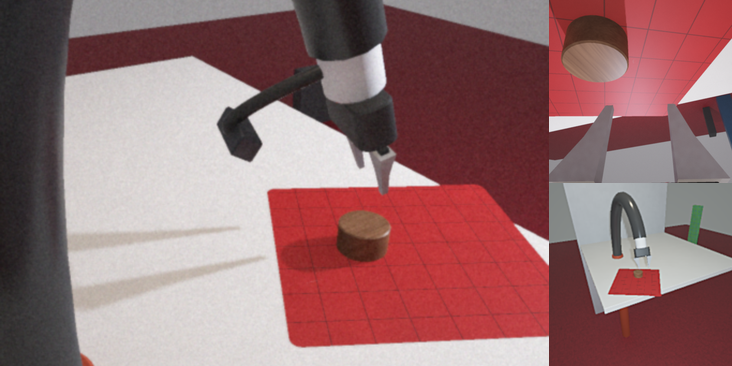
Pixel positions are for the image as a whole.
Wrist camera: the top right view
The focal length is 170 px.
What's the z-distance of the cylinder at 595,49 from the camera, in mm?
~127 mm.
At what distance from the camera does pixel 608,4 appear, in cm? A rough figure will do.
~13 cm.
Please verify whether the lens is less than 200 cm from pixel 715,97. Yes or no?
No.
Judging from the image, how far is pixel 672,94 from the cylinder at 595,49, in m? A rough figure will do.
~0.16 m.
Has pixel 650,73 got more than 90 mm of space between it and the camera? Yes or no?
Yes.
